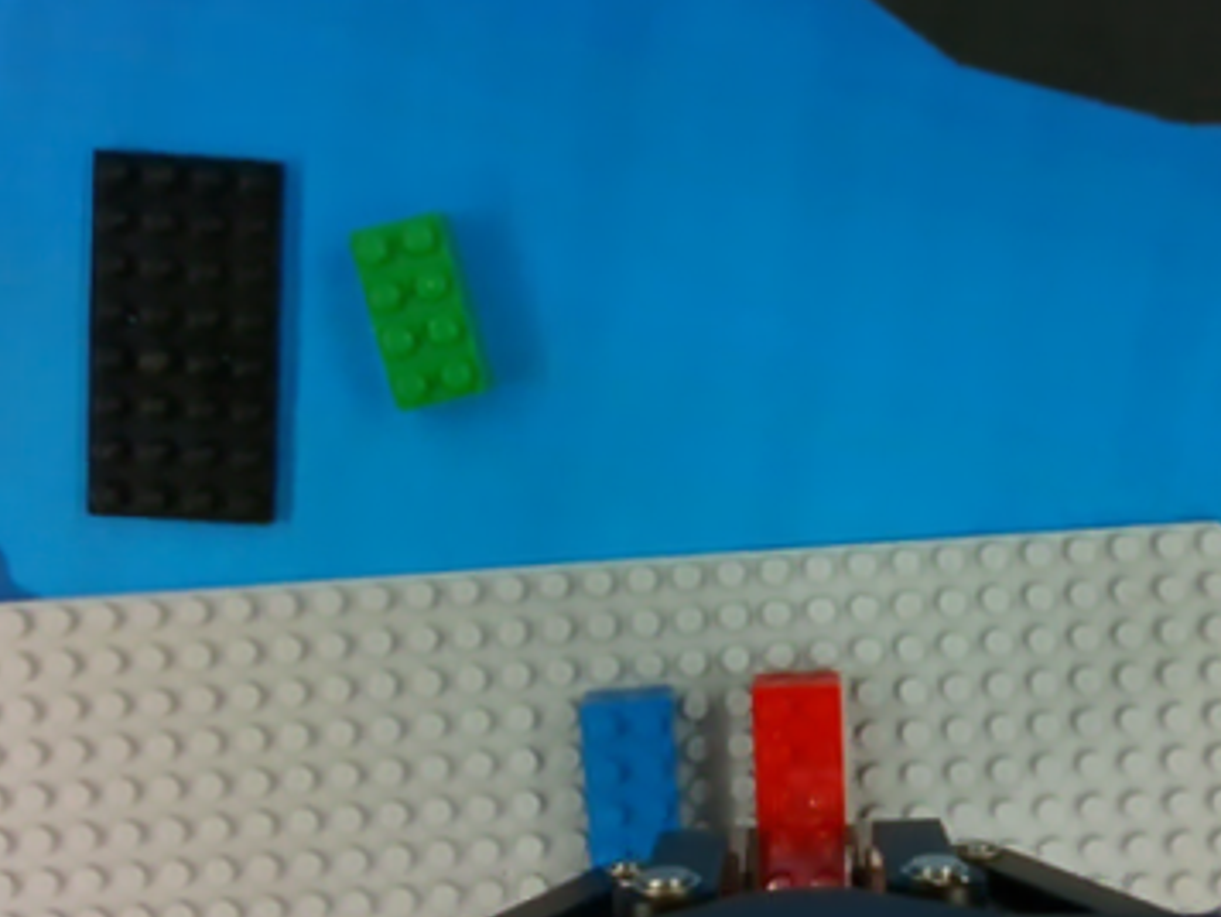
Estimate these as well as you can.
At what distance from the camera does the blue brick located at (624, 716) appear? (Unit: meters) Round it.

Looks like 0.27m.

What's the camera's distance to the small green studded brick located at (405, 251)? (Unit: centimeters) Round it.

It's 27cm away.

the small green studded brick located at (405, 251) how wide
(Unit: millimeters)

It's about 17mm across.

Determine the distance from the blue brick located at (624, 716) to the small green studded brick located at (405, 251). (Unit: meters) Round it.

approx 0.09m

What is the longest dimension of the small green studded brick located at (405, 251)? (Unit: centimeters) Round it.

About 3cm.

